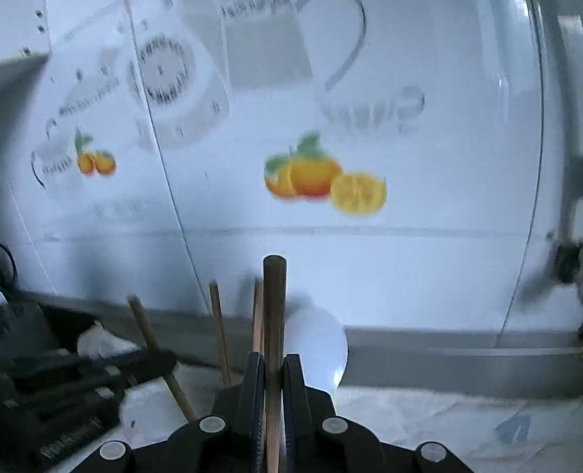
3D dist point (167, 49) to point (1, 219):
47.4 centimeters
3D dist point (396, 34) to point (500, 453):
40.8 centimeters
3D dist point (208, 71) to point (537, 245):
31.7 centimeters
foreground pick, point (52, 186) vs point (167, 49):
point (167, 49)
